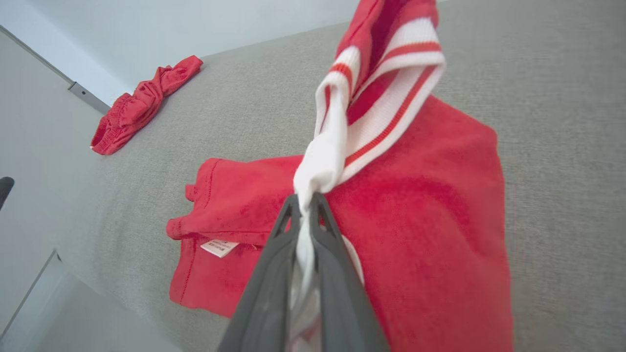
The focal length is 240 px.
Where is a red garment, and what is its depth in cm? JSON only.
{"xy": [133, 110], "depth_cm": 41.0}
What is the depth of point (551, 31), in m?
0.210
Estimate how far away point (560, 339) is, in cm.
12.5
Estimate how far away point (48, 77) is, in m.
0.842
